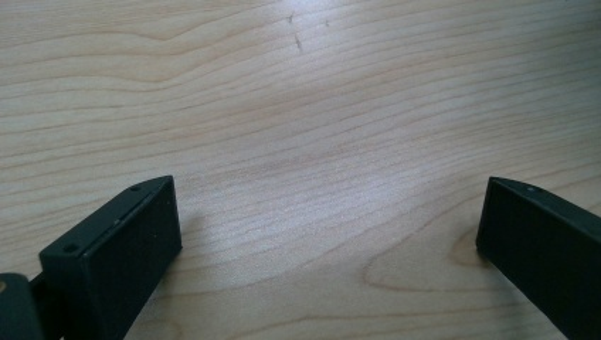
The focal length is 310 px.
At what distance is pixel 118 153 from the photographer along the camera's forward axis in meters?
0.11

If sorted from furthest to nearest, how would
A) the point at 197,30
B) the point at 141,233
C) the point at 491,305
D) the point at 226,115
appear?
the point at 197,30 > the point at 226,115 > the point at 491,305 > the point at 141,233

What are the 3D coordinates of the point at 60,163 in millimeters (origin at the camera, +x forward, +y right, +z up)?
(110, -87, 2)

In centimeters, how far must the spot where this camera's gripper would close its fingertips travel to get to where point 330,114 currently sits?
3.1

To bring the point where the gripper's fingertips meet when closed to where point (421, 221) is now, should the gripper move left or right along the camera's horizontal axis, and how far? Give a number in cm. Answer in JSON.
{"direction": "right", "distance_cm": 3.2}

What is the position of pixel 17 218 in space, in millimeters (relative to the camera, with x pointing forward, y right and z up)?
(102, -94, -16)

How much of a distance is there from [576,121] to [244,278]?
0.458 ft

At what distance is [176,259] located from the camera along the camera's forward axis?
9.9 cm

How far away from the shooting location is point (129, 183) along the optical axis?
0.354 ft

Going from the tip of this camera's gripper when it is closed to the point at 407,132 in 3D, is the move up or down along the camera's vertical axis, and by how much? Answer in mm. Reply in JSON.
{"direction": "up", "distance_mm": 22}

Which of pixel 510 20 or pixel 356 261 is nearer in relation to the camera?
pixel 356 261

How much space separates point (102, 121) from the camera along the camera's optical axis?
11.9 centimetres

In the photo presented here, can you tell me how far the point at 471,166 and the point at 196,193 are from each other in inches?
3.90

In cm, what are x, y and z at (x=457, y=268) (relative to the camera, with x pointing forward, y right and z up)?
(9.8, 5.0, -3.2)

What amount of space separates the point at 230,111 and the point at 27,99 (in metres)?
0.08

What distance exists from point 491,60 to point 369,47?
5.4 cm

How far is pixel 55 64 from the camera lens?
13.1 cm

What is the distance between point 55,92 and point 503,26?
0.655 ft

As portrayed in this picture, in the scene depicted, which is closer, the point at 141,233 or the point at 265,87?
the point at 141,233

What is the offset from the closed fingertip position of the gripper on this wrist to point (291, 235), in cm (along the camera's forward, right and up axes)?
(-1.0, -1.3, -1.5)

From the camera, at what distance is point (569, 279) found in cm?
6.6

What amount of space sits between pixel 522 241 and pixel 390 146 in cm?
5.2

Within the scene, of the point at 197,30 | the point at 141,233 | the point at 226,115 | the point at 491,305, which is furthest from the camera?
the point at 197,30

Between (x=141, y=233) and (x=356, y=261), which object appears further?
(x=356, y=261)

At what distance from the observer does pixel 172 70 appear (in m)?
0.13

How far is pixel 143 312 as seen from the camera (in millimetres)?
91

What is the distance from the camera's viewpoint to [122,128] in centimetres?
11.7
